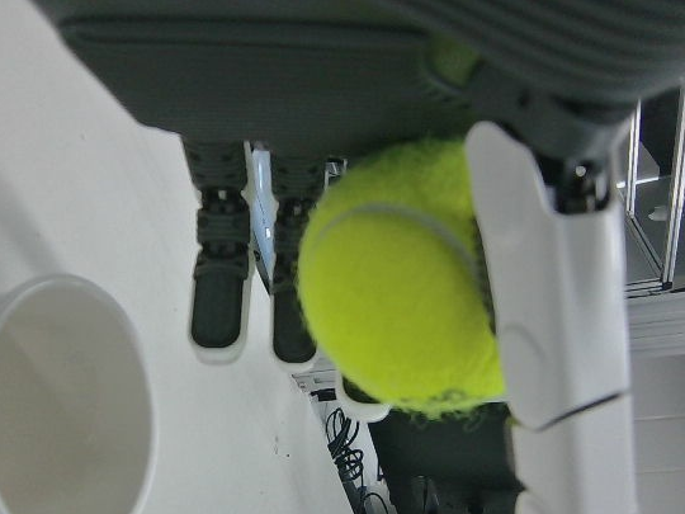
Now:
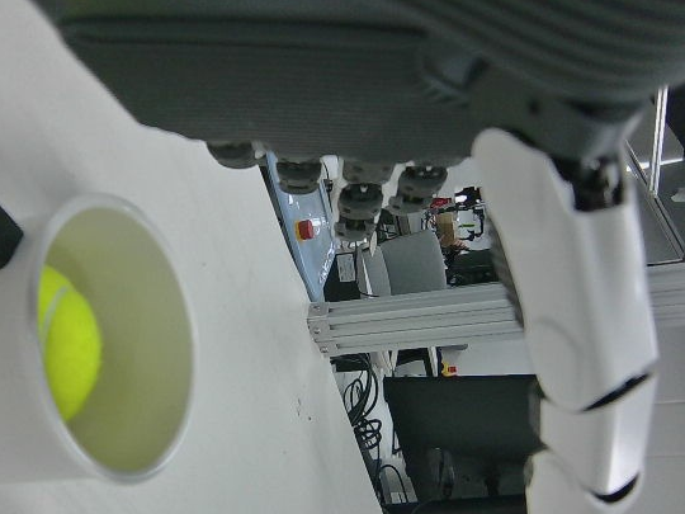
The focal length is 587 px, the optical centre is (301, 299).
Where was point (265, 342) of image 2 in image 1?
[241, 382]
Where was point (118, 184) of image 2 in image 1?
[85, 238]
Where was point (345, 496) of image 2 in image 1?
out of view
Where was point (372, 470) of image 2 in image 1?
[355, 500]
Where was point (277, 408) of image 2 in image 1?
[253, 448]
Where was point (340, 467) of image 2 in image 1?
[321, 502]
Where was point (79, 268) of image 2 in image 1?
[36, 338]
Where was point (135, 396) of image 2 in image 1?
[94, 465]
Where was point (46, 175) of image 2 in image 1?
[9, 237]
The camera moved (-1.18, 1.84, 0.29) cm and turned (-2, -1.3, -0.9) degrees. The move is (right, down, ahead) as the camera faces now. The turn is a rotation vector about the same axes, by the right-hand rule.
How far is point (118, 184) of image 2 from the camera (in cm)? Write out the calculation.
In image 1: (85, 238)
Lens distortion: small
Corrected for the turn = (85, 238) rotated by (2, 1.3, 0.9) degrees = (100, 215)
Shift in y = 215 − 184 = 31 px
Pixels from centre = 215 − 299 = -84 px
Depth = (focal length × move down − pixels from centre × move ahead) ÷ shift = (587 × 1.84 − (-84) × 0.29) ÷ 31 = (1080.08 − (-24.36)) ÷ 31 = 1104.44 ÷ 31 = 35.6 cm
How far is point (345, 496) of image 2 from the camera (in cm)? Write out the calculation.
In image 1: out of view, so can't triangulate
Estimated depth ≈ 77.3 cm
